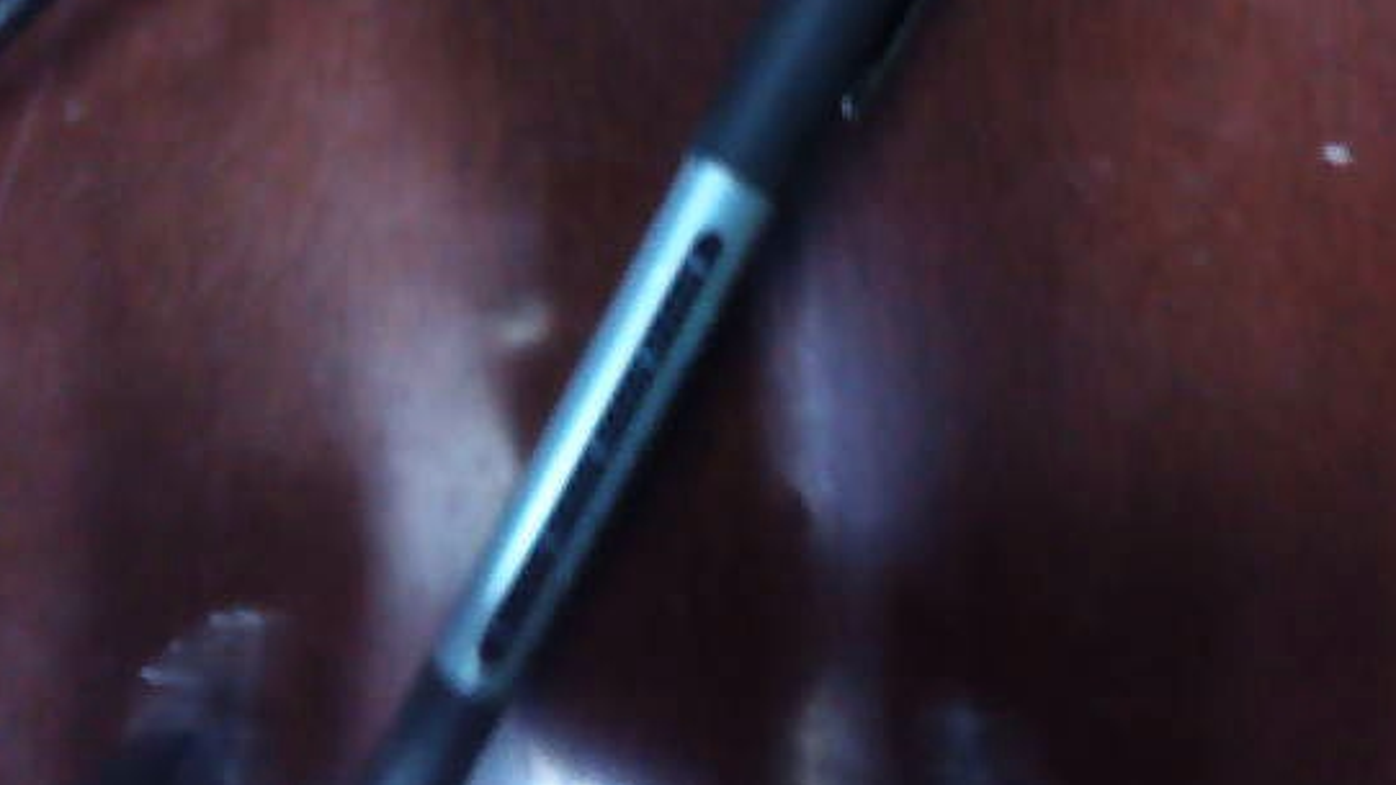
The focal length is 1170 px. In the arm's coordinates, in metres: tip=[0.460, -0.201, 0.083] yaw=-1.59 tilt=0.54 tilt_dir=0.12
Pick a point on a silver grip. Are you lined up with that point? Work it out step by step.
Silver grip: at (629, 395)
Spot straight below the gripper: (627, 644)
Offset right in the image ≈ 0.000 m
Offset up in the image ≈ 0.027 m
Image right, in the arm's axes = (cos(yaw), sin(yaw)) = (cos(-1.59), sin(-1.59)) = (-0.019, -1.000)
Image up, in the arm's axes = (-sin(yaw), cos(yaw)) = (1.000, -0.019)
Move = offset right × image right + offset up × image up = 0.000 × (-0.019, -1.000) + 0.027 × (1.000, -0.019) = (0.027, -0.001) m
New position = tip + move = (0.460, -0.201) + (0.027, -0.001) = (0.487, -0.202) m
Distance to move = √(0.027² + (-0.001)²) = 0.027 m
Lined up (within 0.02 m)? 0.027 ≥ 0.02, so no
